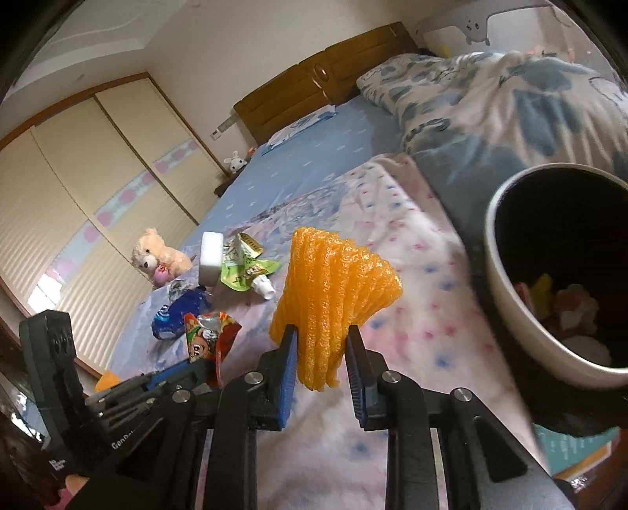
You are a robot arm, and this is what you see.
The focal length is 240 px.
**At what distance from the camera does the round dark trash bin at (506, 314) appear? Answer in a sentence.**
It's 110 mm away.

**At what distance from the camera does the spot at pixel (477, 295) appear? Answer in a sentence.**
It's 137 mm away.

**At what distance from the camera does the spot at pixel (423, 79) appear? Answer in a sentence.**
It's 754 mm away.

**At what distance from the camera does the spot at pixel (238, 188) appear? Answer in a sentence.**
It's 1300 mm away.

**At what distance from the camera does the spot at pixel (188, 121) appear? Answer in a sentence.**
It's 1976 mm away.

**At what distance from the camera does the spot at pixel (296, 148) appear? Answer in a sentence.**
It's 1241 mm away.

